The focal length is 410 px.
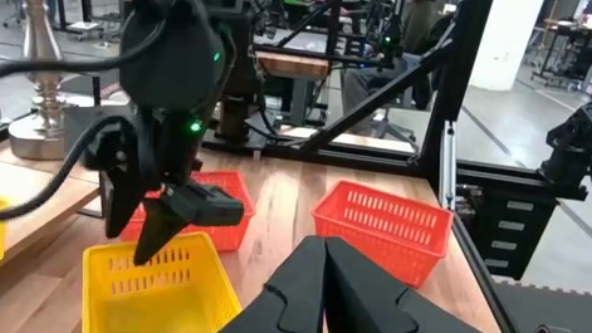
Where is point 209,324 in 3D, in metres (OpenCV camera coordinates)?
(-0.081, 0.148, 0.373)

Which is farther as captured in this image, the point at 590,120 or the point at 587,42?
the point at 587,42

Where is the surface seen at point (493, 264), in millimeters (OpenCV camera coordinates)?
(386, 192, 787)

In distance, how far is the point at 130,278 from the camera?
0.392 meters

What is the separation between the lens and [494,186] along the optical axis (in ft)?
2.419

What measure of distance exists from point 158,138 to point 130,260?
0.530 feet

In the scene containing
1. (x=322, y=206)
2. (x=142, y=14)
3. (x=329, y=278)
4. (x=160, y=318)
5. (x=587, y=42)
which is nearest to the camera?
(x=329, y=278)

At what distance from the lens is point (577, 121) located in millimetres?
695

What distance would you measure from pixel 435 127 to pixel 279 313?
69.3 cm

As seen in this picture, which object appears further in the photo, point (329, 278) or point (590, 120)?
point (590, 120)

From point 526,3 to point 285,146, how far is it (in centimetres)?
480.9

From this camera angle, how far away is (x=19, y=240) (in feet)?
1.268

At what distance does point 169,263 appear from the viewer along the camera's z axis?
0.401 metres

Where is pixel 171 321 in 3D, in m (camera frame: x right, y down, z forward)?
(-0.117, 0.145, 0.373)

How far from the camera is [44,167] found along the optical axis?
0.609 m

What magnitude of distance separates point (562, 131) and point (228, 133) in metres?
0.598

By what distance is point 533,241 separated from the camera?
0.757m

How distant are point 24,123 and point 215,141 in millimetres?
316

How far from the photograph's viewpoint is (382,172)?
0.745 metres

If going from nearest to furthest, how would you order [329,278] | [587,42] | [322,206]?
[329,278], [322,206], [587,42]

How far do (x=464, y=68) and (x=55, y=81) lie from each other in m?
0.655

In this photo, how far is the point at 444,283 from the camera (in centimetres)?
47.3

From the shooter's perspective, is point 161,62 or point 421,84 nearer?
point 161,62
